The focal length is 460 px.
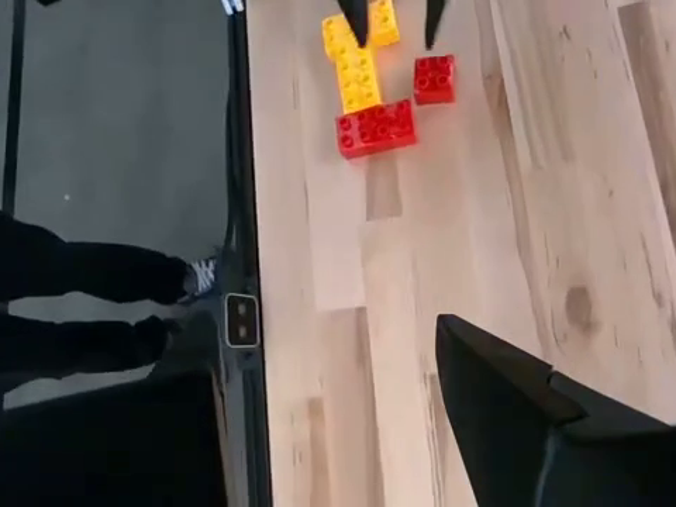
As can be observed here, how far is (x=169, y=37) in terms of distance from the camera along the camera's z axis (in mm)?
1668

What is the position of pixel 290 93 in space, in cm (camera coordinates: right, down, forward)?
(-4.4, -15.1, 43.2)

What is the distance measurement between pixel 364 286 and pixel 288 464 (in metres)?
0.158

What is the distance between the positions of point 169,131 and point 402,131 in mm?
1415

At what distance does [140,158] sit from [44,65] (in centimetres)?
74.1

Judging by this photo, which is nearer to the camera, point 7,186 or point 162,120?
point 162,120

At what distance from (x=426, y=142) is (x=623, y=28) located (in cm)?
16.7

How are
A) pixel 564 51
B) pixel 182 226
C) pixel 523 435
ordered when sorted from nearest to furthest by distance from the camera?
pixel 523 435 < pixel 564 51 < pixel 182 226

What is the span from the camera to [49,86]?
6.084 ft

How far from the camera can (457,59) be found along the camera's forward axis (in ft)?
1.254

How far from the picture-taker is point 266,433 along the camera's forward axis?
1.254 ft

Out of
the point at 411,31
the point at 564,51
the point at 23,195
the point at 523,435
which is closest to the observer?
the point at 523,435

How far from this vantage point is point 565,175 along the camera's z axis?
338mm

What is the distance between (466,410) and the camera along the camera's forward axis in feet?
0.290

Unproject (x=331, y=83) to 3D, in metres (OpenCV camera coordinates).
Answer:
(-0.006, -0.155, 0.419)

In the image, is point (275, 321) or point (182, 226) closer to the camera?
point (275, 321)

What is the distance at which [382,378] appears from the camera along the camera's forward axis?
35.8 cm

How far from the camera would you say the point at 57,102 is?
5.982 ft

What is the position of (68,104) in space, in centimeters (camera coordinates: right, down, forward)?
(-106.3, -58.5, 179.7)

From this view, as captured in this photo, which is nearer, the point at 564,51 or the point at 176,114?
the point at 564,51

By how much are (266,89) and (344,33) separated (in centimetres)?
9.3

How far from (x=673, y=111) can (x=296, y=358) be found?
1.111ft

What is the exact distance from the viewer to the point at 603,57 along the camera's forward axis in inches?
13.51
